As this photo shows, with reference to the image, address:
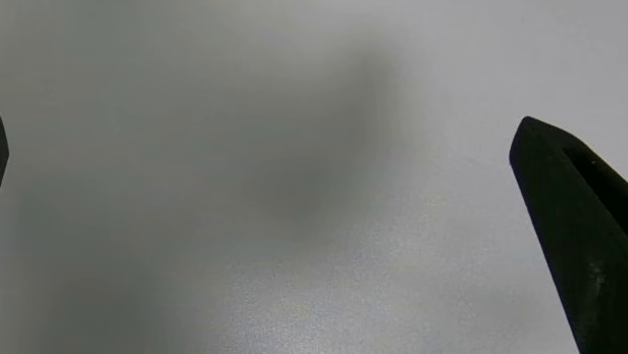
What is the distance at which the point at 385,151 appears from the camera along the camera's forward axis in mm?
197

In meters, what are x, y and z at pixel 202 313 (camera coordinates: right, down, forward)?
(-0.033, 0.039, 0.189)

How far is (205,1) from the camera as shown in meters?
0.19

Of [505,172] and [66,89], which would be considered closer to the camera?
[66,89]

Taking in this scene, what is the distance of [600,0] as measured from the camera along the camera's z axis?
0.684ft

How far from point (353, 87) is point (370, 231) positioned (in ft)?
0.14

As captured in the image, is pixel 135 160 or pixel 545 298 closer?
pixel 135 160

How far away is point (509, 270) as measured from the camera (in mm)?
206

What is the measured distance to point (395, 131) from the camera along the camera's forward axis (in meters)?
0.20

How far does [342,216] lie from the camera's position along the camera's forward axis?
195 millimetres

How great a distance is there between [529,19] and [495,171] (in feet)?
0.15

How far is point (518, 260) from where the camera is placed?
0.21 metres

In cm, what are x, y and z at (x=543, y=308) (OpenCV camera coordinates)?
(6.6, 3.9, 20.8)

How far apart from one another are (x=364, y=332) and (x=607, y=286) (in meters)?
0.11

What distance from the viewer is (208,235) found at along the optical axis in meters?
0.19

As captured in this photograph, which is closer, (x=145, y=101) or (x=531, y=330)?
(x=145, y=101)

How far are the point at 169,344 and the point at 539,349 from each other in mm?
109

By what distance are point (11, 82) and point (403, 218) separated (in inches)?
4.69

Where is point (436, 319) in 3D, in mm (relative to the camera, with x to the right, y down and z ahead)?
(35, 42, 202)

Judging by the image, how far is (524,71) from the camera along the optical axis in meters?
0.20

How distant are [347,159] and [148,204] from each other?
5.9cm
